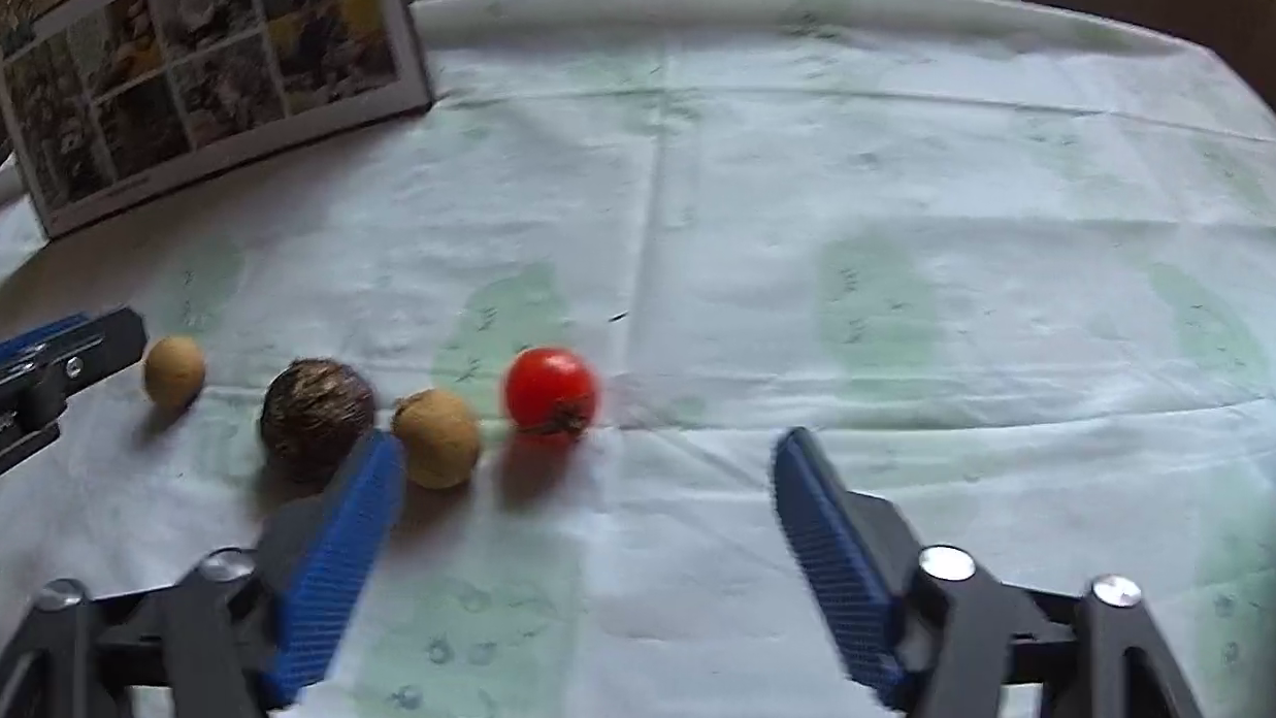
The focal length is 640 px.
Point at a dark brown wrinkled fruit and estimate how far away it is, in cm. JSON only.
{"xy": [316, 419], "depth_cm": 16.8}
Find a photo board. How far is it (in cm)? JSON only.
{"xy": [217, 54], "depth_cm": 29.7}
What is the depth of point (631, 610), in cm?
13.7
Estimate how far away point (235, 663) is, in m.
0.05
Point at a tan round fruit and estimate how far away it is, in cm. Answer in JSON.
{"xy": [174, 367], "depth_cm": 19.6}
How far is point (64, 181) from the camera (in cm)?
30.5
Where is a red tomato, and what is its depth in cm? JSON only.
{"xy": [550, 389], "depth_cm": 16.5}
